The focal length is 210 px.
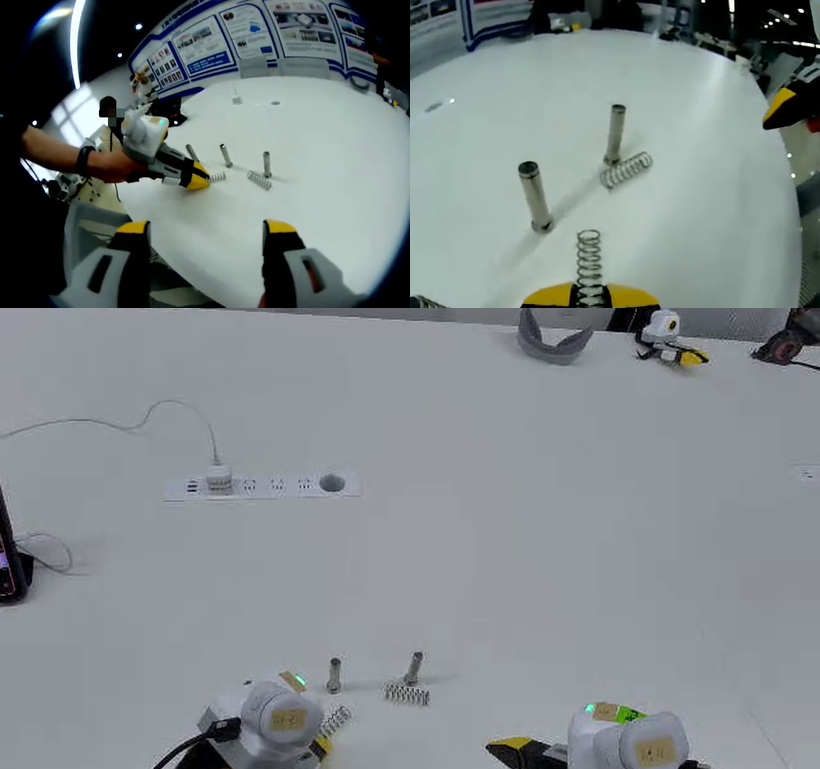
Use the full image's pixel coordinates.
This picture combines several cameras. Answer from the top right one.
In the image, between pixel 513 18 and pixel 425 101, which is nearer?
pixel 425 101

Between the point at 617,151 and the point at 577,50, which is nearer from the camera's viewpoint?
the point at 617,151

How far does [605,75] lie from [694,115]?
0.20m

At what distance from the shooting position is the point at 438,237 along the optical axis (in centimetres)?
11.1

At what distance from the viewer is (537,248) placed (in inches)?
4.87

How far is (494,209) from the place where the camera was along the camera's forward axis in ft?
0.47

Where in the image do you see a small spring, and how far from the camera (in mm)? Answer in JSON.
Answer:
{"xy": [588, 254], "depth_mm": 127}

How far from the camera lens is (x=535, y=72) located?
1.320ft

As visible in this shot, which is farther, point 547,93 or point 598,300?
point 547,93

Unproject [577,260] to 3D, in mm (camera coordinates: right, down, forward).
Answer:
(-23, 69, 122)

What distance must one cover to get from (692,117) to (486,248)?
31.2cm

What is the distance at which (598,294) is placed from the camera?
10.5 centimetres

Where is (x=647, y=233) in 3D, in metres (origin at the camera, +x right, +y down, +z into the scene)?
(0.025, 0.058, 0.146)

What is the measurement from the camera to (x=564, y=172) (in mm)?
183

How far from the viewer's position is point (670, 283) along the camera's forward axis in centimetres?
11.7

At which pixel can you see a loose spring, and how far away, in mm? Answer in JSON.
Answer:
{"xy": [625, 170], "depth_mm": 193}

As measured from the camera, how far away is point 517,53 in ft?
1.93

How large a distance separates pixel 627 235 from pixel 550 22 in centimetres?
140.4

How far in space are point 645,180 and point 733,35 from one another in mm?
6238
